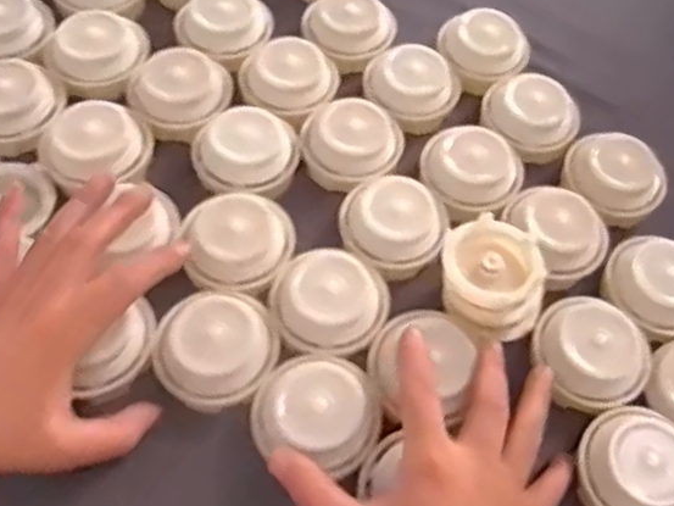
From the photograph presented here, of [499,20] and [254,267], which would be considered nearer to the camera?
[254,267]

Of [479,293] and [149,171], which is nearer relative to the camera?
[479,293]

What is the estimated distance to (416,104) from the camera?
1.725 feet

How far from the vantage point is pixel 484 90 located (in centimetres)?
54.1

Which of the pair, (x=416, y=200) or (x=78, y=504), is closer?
(x=78, y=504)

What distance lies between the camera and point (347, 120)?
495mm

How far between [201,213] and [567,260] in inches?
8.37

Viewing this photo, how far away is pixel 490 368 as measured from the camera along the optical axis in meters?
0.41

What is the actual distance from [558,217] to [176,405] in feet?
0.78

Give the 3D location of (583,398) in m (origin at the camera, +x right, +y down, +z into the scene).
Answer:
(0.132, 0.077, 0.433)

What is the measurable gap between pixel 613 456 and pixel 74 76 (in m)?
0.39

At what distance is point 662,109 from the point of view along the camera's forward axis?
623 mm

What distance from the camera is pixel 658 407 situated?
0.44m

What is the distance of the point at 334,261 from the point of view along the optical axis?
44.4cm

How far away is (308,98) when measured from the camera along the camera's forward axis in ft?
1.73

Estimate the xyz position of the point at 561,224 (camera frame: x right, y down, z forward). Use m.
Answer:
(0.130, -0.016, 0.465)

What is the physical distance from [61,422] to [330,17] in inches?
12.48

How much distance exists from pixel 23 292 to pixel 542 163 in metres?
0.32

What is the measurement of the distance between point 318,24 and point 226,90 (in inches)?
3.42

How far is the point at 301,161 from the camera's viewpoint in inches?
20.05

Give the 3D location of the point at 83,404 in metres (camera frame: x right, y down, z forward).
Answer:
(-0.126, 0.075, 0.419)

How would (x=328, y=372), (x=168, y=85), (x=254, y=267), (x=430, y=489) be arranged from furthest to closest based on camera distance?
(x=168, y=85) → (x=254, y=267) → (x=328, y=372) → (x=430, y=489)

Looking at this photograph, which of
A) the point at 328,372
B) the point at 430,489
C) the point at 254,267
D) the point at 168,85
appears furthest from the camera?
the point at 168,85
